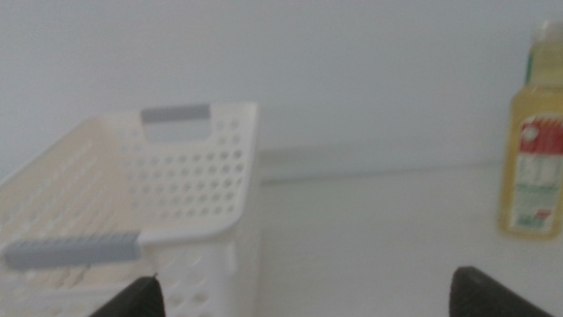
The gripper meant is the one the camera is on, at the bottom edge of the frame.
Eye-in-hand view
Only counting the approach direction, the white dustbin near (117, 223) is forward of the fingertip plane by 36.7 centimetres.
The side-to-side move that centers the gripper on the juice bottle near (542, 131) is 22.4 centimetres to the right.
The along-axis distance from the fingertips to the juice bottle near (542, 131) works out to 31.6 centimetres.
